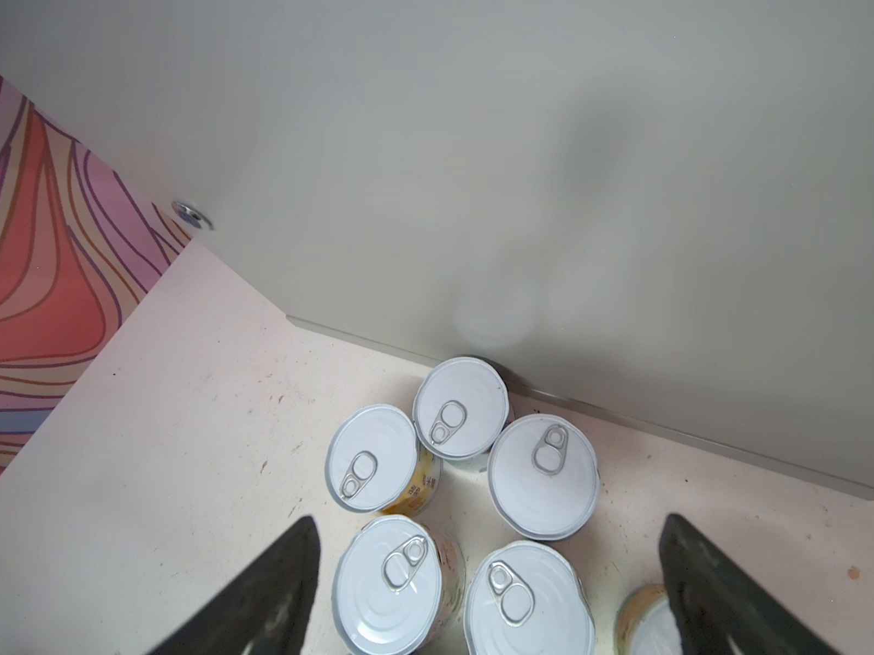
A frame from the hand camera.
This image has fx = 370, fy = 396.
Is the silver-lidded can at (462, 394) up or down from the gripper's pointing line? down
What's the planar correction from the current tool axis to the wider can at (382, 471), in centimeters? 7.1 to the left, 12.4 down
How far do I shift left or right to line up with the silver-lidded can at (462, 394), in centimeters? 1.3 to the left
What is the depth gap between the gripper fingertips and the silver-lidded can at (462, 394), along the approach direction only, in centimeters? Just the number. 17.0
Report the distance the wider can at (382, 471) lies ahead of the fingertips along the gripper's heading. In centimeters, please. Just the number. 13.5
